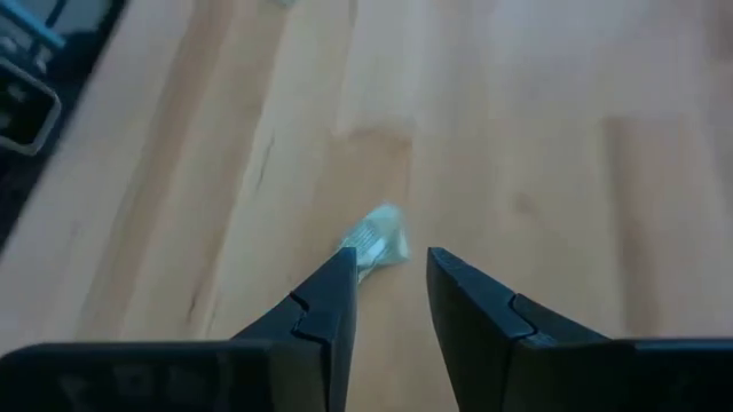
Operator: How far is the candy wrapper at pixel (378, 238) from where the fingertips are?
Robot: 5.5 cm
